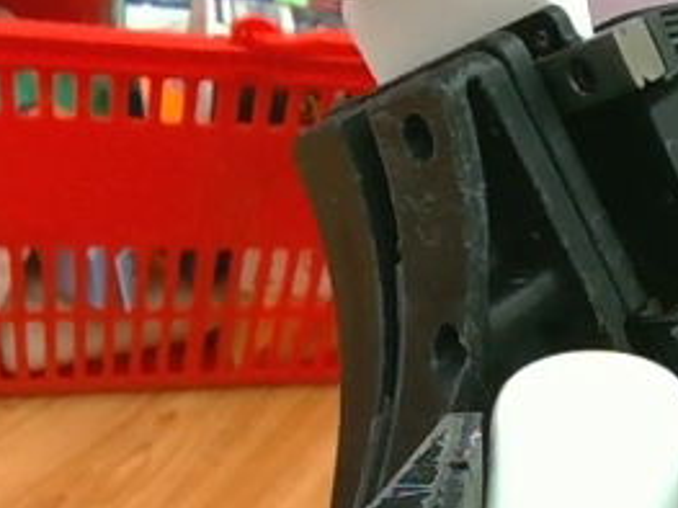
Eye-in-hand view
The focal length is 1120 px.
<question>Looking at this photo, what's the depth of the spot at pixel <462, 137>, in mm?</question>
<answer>Its depth is about 162 mm.</answer>
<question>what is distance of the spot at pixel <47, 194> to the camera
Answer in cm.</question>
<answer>About 58.2 cm.</answer>
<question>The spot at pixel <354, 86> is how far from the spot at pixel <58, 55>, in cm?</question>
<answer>Best guess: 13.0 cm.</answer>
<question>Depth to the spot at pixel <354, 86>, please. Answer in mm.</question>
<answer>The camera is 559 mm from the spot at pixel <354, 86>.</answer>
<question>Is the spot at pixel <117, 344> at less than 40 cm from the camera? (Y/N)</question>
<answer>N</answer>
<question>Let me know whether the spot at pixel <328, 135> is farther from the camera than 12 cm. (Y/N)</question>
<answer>Y</answer>
